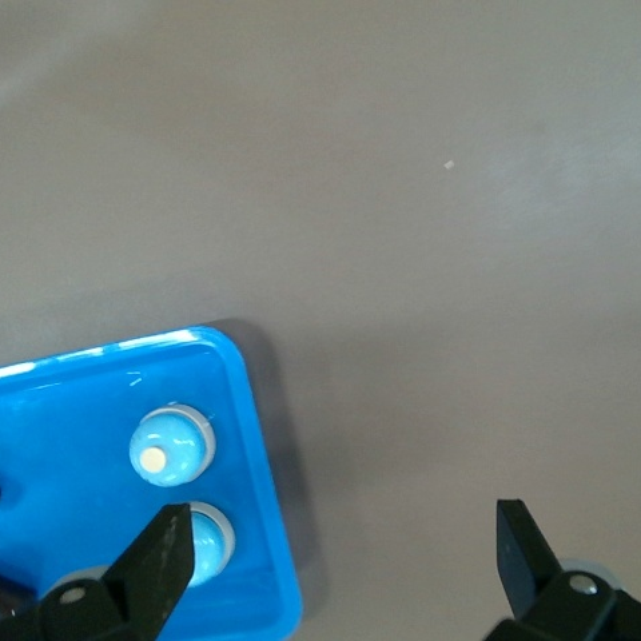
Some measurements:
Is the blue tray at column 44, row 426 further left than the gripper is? yes
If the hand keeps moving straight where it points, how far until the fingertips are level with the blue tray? around 273 millimeters
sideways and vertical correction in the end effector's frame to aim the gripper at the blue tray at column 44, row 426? 273 millimeters left; 61 millimeters down
